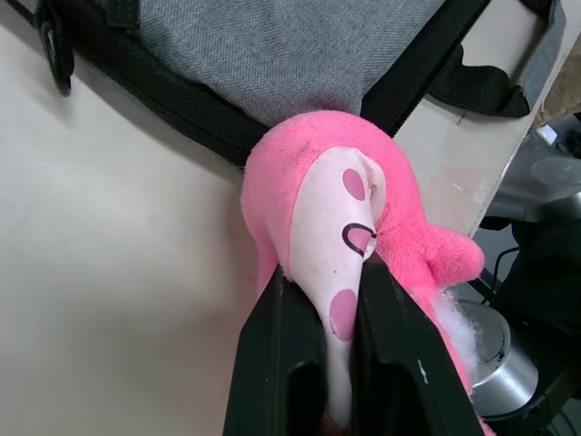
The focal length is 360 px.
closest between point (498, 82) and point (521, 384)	point (498, 82)
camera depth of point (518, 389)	266 millimetres
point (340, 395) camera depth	65 millimetres
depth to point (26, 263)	97 millimetres
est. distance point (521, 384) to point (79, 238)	314 millimetres
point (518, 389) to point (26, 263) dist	321 millimetres
